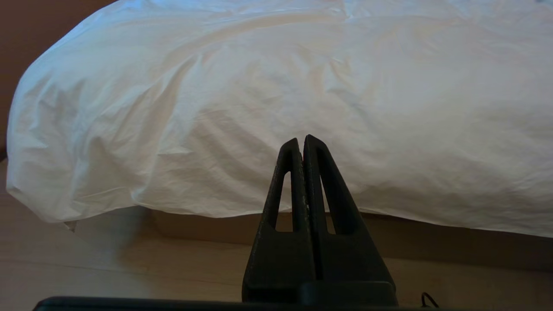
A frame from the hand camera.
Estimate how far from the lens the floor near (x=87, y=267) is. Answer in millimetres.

about 837 mm

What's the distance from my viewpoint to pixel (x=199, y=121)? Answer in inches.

about 18.3 in

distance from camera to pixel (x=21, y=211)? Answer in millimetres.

about 989 mm

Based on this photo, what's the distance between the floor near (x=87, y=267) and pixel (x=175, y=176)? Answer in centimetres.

about 60.3 cm

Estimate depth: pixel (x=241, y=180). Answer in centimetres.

about 49.4 cm

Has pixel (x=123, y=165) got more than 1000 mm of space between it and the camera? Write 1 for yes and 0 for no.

0

